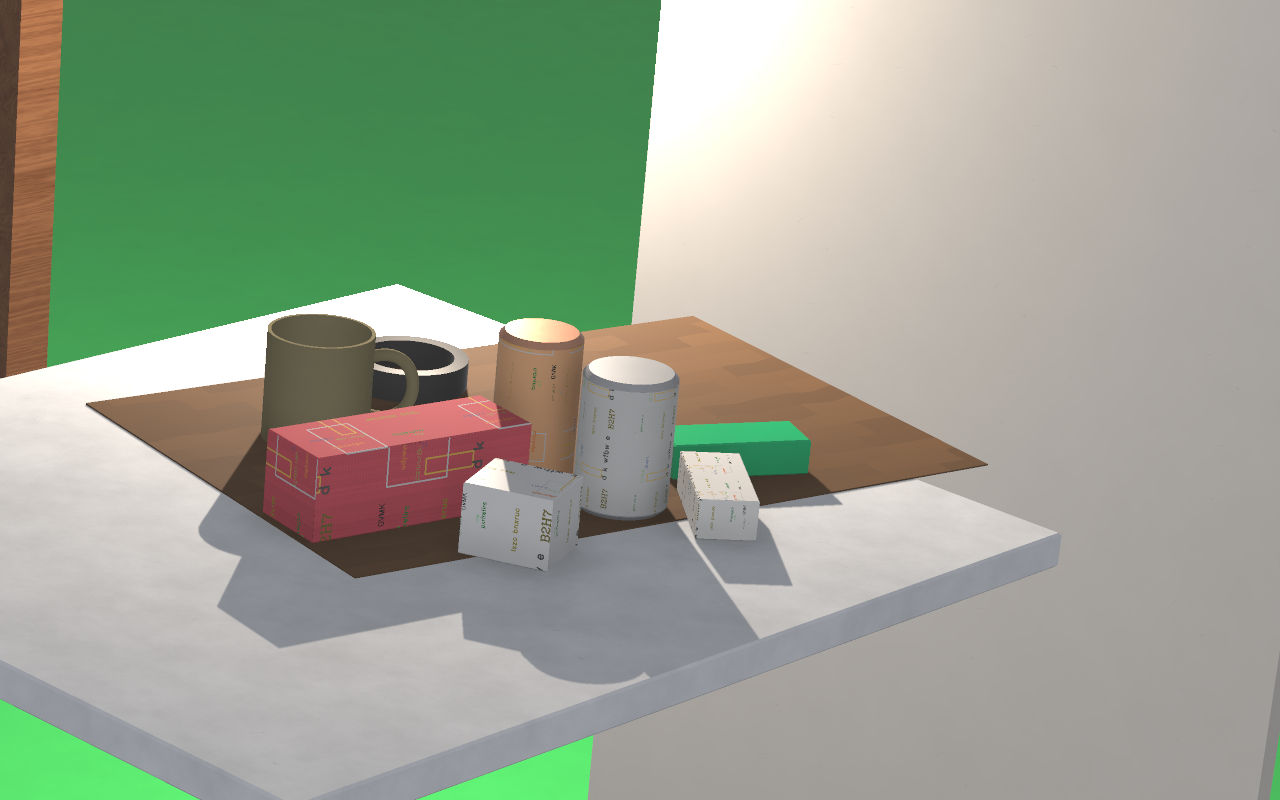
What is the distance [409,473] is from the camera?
10.264 ft

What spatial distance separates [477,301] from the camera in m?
5.89

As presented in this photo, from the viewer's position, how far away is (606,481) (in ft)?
10.45

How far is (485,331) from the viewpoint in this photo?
3601 millimetres

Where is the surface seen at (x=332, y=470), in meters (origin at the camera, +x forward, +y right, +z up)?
(3.083, -0.226, -0.052)

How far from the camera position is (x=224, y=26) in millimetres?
7202

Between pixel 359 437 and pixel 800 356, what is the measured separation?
81.7 cm

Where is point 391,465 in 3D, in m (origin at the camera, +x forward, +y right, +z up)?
(3.115, -0.185, -0.049)

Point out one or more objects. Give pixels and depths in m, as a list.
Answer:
- mug [323,370]: 3.249 m
- block [749,442]: 3.303 m

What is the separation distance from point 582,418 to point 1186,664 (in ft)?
2.32

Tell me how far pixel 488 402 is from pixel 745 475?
0.20m

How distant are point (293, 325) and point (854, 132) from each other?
2.198ft

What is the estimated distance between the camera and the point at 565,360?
126.18 inches

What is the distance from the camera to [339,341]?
130.91 inches

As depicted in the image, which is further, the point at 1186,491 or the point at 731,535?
the point at 1186,491

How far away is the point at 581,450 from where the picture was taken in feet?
10.48

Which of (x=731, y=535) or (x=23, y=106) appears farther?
(x=23, y=106)

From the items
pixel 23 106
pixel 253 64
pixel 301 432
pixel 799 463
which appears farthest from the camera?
pixel 253 64
